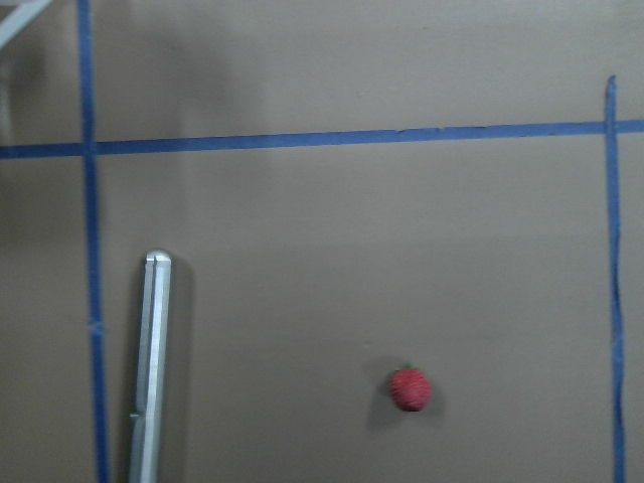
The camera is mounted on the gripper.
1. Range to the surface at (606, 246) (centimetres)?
36.0 centimetres
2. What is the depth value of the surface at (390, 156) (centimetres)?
35.6 centimetres
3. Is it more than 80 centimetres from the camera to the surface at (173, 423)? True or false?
false
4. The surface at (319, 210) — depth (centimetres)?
35.5 centimetres
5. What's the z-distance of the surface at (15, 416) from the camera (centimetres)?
35.1 centimetres
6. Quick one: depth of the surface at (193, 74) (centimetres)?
35.2 centimetres
